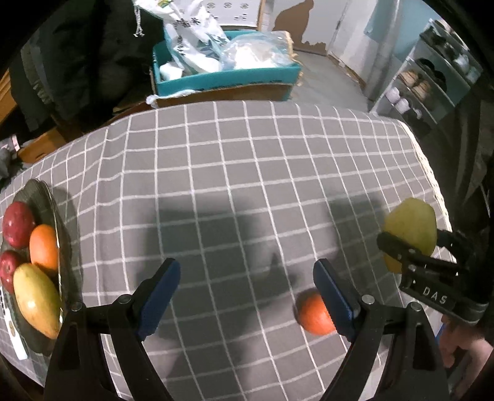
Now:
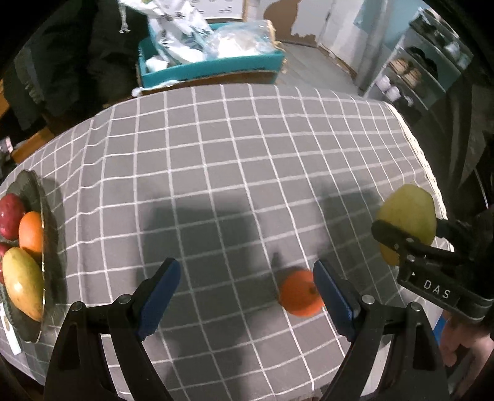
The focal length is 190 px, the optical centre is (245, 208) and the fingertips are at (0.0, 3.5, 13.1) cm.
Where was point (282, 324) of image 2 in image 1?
[291, 336]
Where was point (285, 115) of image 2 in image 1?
[306, 135]
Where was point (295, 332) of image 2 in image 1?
[311, 349]
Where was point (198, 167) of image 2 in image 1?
[222, 188]
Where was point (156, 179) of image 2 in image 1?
[179, 199]
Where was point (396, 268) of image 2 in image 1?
[398, 275]
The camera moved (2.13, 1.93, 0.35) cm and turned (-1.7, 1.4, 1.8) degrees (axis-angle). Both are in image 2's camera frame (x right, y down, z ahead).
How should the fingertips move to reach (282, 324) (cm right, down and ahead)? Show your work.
Same point in image 1: (291, 336)
Lens distortion: too large to triangulate
Depth by eye ~ 16.0 cm
Right of the camera ~ 3.6 cm
Down from the camera ~ 11.5 cm
Offset = (right, down, depth) - fingertips = (3.6, 11.5, 16.0) - (0.0, 3.5, 13.1) = (3.6, 8.0, 2.9) cm
Between the fingers? no
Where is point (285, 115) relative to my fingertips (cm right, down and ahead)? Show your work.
Same point in image 1: (306, 135)
Lens distortion: too large to triangulate
Depth by eye ~ 25.1 cm
Right of the camera ~ 5.8 cm
Down from the camera ~ -13.6 cm
Offset = (right, down, depth) - fingertips = (5.8, -13.6, 25.1) - (0.0, 3.5, 13.1) = (5.8, -17.1, 12.0) cm
Between the fingers? no
